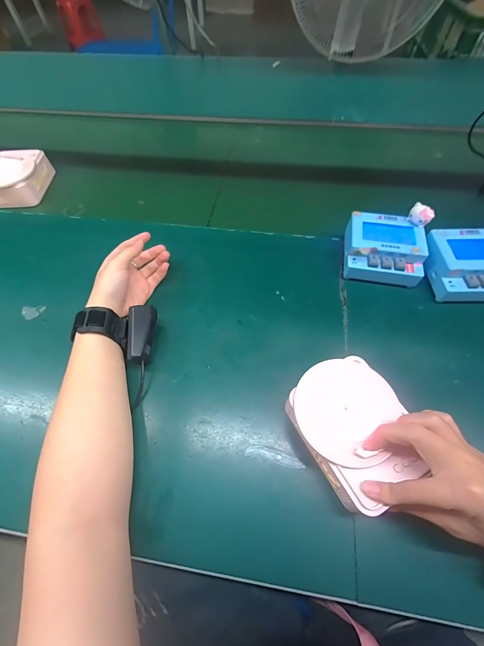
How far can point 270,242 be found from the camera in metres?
0.458

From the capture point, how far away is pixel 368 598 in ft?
0.783

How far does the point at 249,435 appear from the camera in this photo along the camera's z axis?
0.310 meters

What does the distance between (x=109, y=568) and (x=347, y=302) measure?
375 millimetres

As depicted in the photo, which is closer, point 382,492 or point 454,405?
point 382,492

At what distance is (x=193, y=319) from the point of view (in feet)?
1.268

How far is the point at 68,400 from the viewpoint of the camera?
269mm

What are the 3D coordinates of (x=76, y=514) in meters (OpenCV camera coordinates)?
(-0.128, 0.148, 0.215)

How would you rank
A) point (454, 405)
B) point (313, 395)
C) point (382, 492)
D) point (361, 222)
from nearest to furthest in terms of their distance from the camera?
point (382, 492), point (313, 395), point (361, 222), point (454, 405)

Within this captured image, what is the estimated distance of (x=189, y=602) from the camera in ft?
1.040

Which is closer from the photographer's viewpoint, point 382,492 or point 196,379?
point 382,492

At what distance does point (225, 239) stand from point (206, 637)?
510 millimetres

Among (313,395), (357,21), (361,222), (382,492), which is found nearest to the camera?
(382,492)

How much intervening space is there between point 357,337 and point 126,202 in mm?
481

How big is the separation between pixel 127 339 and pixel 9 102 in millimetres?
2251

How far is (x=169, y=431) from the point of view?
31.4 centimetres

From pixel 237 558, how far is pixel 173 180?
24.62 inches

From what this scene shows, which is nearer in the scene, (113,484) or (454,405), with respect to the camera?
(113,484)

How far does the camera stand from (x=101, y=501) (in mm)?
231

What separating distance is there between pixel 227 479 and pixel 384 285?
33.2 cm

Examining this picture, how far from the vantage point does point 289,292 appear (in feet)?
1.331

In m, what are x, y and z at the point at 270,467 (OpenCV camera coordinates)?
(0.029, 0.151, 0.290)

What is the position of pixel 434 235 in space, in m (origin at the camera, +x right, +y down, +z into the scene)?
(0.273, -0.124, 0.393)
